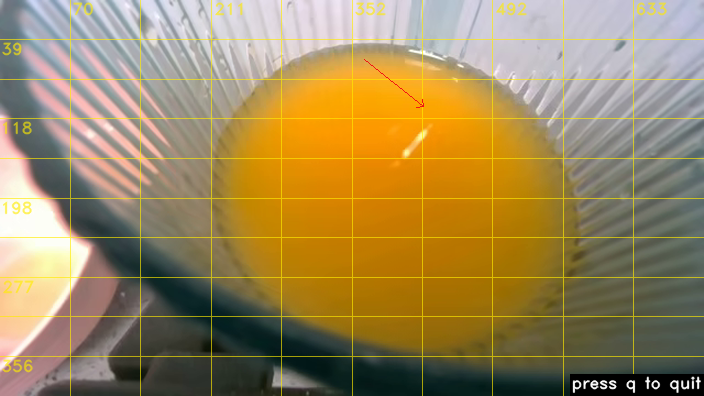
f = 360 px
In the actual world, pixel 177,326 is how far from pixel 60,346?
4.9 in
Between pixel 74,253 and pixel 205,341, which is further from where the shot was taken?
pixel 74,253
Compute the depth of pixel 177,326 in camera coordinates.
3.2 in
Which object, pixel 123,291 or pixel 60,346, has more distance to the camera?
pixel 123,291
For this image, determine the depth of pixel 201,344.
3.1 in
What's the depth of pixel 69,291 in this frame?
5.6 in
